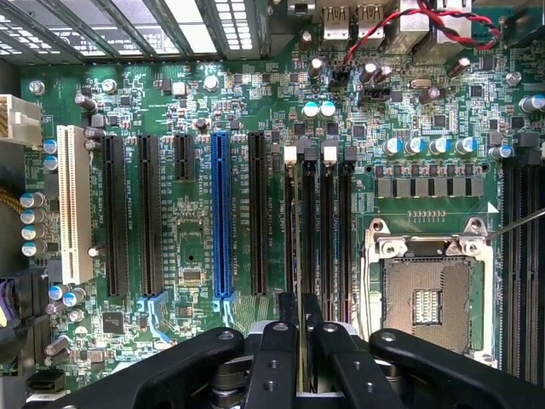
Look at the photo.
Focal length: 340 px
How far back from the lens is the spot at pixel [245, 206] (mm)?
approximately 193 mm
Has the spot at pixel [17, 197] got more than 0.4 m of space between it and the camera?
no
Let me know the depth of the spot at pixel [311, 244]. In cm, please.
approximately 19.0 cm
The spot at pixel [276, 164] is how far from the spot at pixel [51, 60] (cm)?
approximately 13.9 cm
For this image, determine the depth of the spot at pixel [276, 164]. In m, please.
approximately 0.191 m
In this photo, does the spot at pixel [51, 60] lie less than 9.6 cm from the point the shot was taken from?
no
